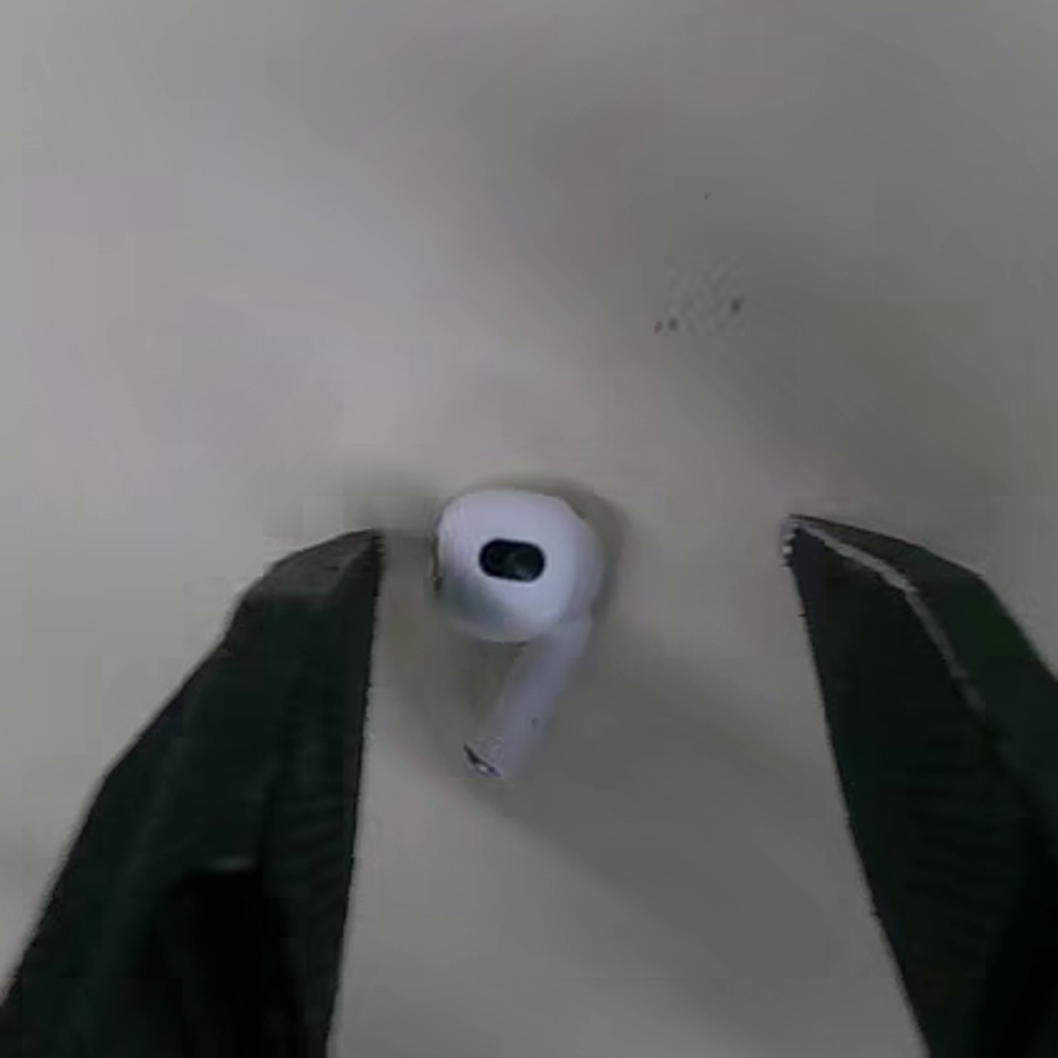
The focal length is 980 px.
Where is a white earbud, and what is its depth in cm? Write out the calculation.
Pixel: (517, 570)
Edge pixels: (518, 492), (518, 768)
Apparent span = 768 - 492 = 276 px
True span ≈ 3.1 cm
Distance from the camera = focal length * true span / apparent span = 980 * 3.1 / 276 = 11.0 cm
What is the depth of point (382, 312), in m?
0.101
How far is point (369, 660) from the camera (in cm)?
9.8
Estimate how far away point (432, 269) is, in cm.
10.0
